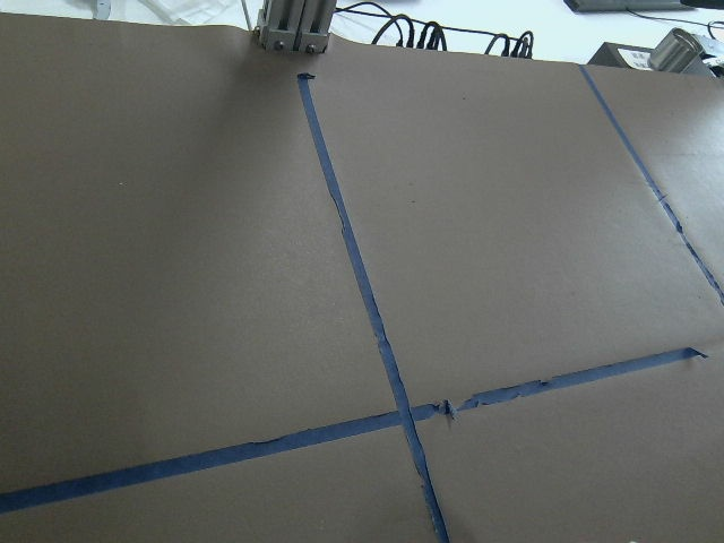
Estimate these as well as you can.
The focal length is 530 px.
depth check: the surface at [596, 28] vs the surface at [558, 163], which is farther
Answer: The surface at [596, 28] lies farther out.
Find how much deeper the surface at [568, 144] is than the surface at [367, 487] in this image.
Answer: Estimated 25.9 cm.
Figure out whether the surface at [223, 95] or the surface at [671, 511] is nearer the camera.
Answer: It's the surface at [671, 511].
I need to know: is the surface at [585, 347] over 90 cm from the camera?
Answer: nope
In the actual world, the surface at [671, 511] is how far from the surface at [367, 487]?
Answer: Just about 24.8 cm.
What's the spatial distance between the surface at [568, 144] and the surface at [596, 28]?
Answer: 53.5 cm or so.
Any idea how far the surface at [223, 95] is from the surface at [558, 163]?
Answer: Approximately 35.9 cm.
